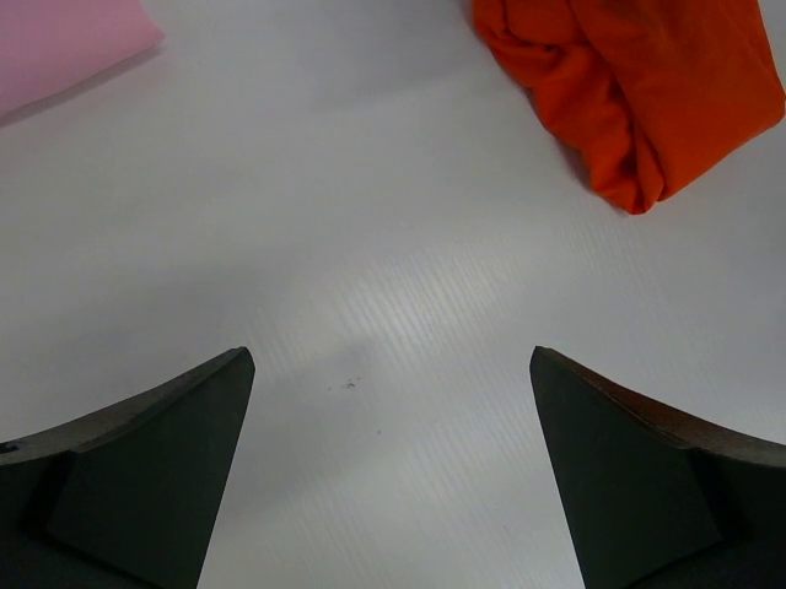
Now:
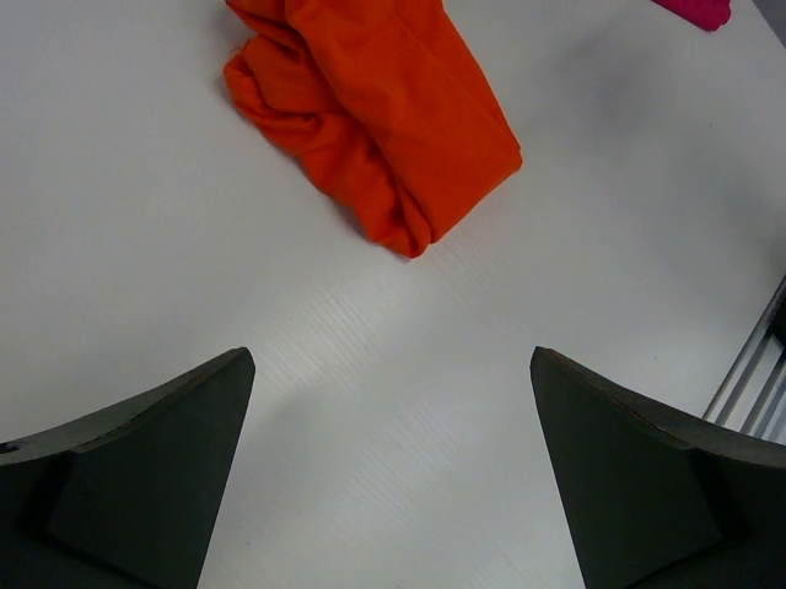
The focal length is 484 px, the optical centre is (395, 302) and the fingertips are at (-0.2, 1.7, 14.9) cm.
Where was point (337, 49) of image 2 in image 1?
out of view
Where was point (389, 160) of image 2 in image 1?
[630, 101]
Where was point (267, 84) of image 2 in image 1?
[515, 8]
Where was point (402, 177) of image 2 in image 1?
[641, 121]
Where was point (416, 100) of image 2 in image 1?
[676, 36]
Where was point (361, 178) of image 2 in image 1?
[597, 119]
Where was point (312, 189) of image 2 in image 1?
[538, 126]
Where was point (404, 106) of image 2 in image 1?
[662, 43]
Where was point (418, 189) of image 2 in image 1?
[657, 137]
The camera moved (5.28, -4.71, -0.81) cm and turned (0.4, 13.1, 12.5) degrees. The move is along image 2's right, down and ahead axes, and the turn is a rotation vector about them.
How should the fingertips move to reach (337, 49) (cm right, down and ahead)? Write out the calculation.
Same point in image 1: out of view, so can't triangulate
Depth by eye ≈ 29.6 cm
Right of the camera = (x - centre x) × depth / focal length = (337 - 395) × 29.6 / 484 = -3.5 cm
Down from the camera = (y - centre y) × depth / focal length = (49 - 302) × 29.6 / 484 = -15.5 cm
From the fingertips = (right, down, depth) - fingertips = (-3.5, -15.5, 29.6) - (-0.2, 1.7, 14.9) = (-3.3, -17.2, 14.7) cm
Would the fingertips close on that exact spot? no
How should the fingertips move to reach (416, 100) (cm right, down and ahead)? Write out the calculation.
Same point in image 1: (676, 36)
Lens distortion: small
Without the rotation = (676, 36) rotated by (-0.4, -13.1, -12.5) degrees = (488, 24)
Parallax in y = 24 - 100 = -76 px
Pixels from centre = 24 - 302 = -278 px
Depth = (focal length × move down - pixels from centre × move ahead) / parallax = (484 × (-4.71) - (-278) × (-0.81)) / (-76) = (-2279.64 - 225.18) / (-76) = -2504.82 / (-76) = 33.0 cm
Right of the camera ≈ 1.5 cm
Down from the camera ≈ -13.9 cm
From the fingertips = (right, down, depth) - fingertips = (1.5, -13.9, 33.0) - (-0.2, 1.7, 14.9) = (1.7, -15.6, 18.1) cm
Would the fingertips close on that exact spot? no
